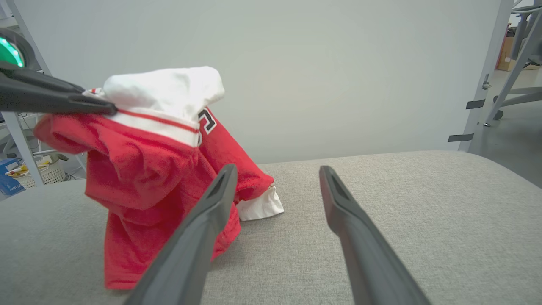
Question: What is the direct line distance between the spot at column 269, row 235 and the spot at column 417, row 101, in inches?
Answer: My estimate is 20.5 inches.

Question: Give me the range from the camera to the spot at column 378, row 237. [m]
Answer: I'd say 0.067 meters.

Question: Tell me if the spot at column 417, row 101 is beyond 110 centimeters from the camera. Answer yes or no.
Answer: no

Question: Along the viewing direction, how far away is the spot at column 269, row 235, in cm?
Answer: The camera is 24.7 centimeters from the spot at column 269, row 235.

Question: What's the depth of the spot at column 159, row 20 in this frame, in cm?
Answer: 49.1 centimeters.

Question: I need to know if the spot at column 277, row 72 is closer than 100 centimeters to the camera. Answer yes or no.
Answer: yes

